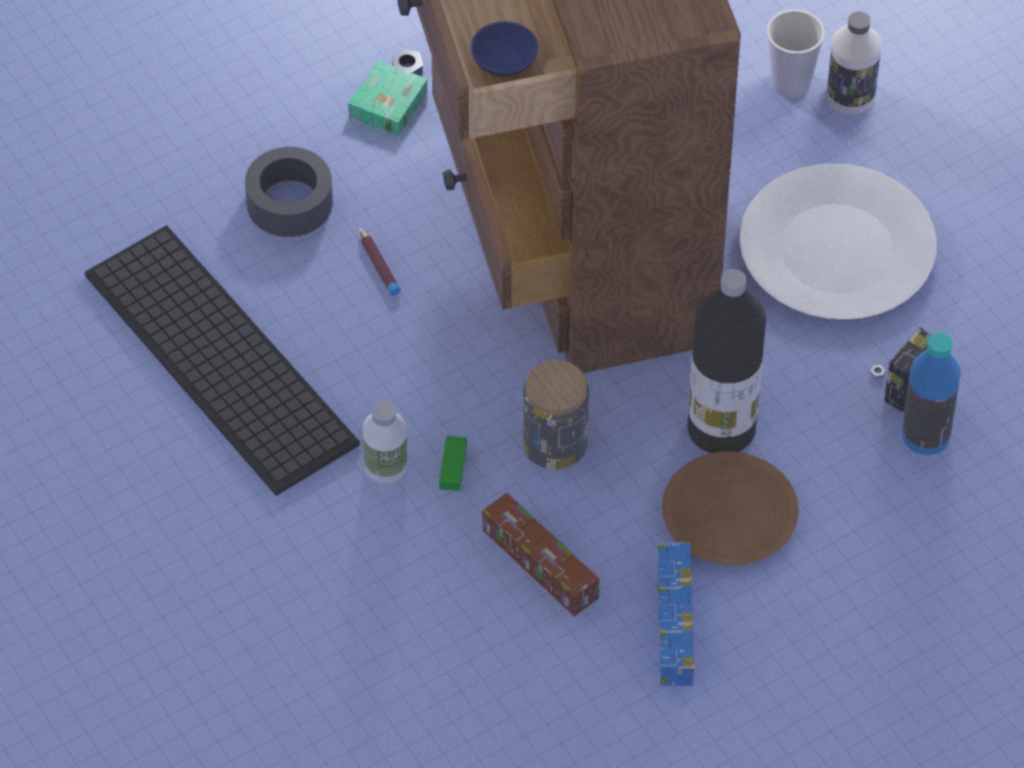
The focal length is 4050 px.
| measured depth of the box at [675, 614] | 16.2ft |
| 3D distance between the jar at [555, 415] and the box at [675, 614] | 1.0ft |
| the jar at [555, 415] observed depth | 16.5ft |
| d(the bottle at [854, 65], the cup at [793, 51]) | 0.3ft |
| distance from camera to the bottle at [854, 65] | 17.6ft |
| the spot at pixel [133, 390] camera range | 17.0ft |
